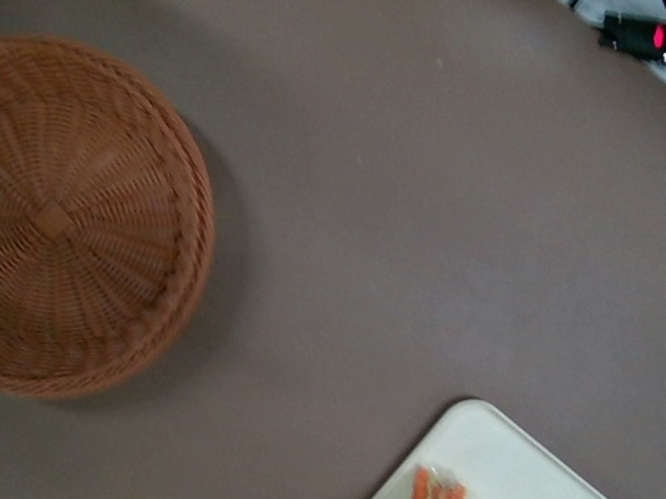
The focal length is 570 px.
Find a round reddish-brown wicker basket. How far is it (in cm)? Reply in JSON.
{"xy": [37, 205], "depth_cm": 50.1}
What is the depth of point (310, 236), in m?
0.523
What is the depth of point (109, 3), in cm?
49.8
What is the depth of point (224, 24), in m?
0.502
